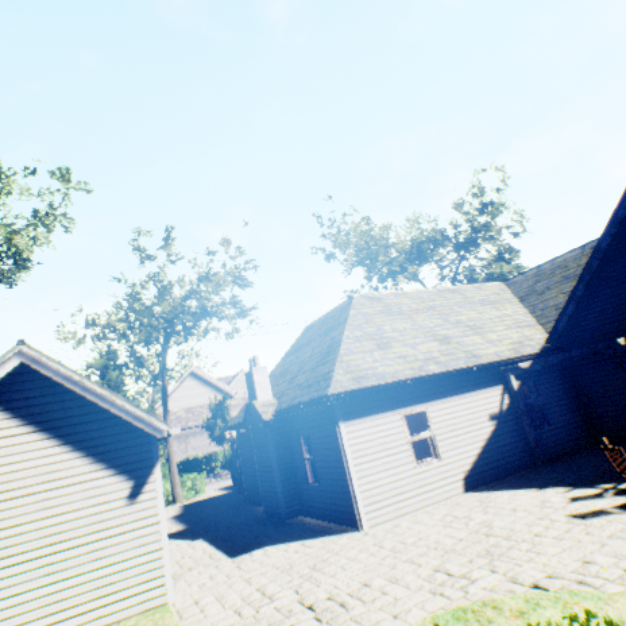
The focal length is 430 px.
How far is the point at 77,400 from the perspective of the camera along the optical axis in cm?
974

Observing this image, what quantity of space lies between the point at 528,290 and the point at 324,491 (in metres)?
14.7

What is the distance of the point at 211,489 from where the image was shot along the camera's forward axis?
29.8 m

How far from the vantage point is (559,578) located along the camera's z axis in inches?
271

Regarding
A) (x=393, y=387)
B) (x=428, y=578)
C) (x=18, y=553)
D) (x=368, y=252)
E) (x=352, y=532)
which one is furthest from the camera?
(x=368, y=252)

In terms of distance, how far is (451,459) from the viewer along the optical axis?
535 inches

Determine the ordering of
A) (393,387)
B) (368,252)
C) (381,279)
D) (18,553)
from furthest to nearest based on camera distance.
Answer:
1. (368,252)
2. (381,279)
3. (393,387)
4. (18,553)

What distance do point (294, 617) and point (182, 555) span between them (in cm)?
717

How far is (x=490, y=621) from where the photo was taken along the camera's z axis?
6.13 meters

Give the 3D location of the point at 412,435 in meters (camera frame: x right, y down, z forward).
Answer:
(2.97, 3.64, 13.65)

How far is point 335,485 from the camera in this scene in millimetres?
12903

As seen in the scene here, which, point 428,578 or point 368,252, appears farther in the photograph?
point 368,252

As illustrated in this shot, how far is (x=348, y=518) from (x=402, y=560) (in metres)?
3.60

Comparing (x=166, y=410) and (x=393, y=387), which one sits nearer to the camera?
(x=393, y=387)

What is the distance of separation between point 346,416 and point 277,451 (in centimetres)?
421

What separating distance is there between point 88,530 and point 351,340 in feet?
31.0

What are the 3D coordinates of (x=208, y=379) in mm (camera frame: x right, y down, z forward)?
(-14040, 8715, 58030)

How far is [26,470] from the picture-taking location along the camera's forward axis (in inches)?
354

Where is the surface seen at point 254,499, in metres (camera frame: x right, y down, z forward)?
(-2.60, 8.04, 19.55)

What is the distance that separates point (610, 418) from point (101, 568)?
16150 mm

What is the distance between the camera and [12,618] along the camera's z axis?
833cm

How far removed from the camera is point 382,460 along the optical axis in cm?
1258

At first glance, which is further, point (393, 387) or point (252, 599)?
point (393, 387)
